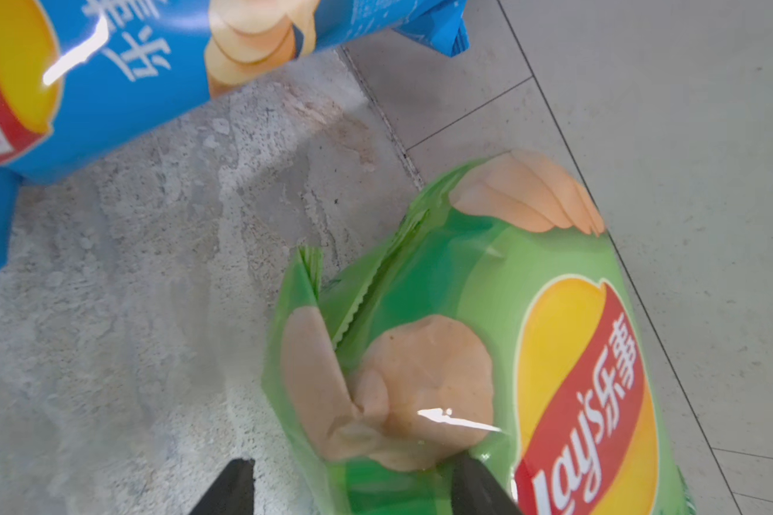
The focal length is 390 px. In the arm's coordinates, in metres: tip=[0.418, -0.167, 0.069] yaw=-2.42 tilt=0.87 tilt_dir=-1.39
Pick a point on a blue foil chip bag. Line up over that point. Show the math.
Blue foil chip bag: at (28, 16)
Going straight down, the gripper lands at: (356, 475)
Offset right in the image ≈ -0.074 m
Offset up in the image ≈ 0.077 m
Image right, in the arm's axes = (cos(yaw), sin(yaw)) = (cos(-2.42), sin(-2.42)) = (-0.751, -0.661)
Image up, in the arm's axes = (-sin(yaw), cos(yaw)) = (0.661, -0.751)
Move = offset right * image right + offset up * image up = -0.074 * (-0.751, -0.661) + 0.077 * (0.661, -0.751) = (0.106, -0.009) m
New position = tip + move = (0.418, -0.167) + (0.106, -0.009) = (0.524, -0.176) m
Length of the move = sqrt(0.106^2 + (-0.009)^2) = 0.106 m
Lined up to begin with (within 0.02 m)? 0.106 >= 0.02, so no
